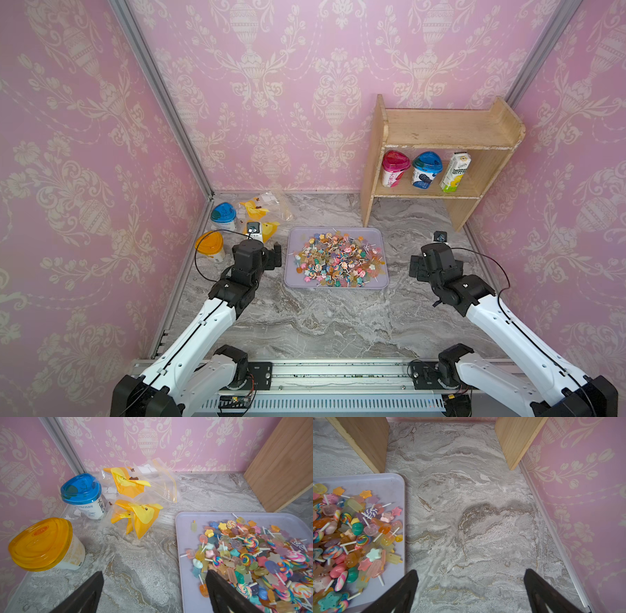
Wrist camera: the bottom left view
Distance, please: fingertips to the lavender tray near x=185, y=522. The gap from the gripper tips to the lavender tray near x=185, y=522 is around 266 mm.
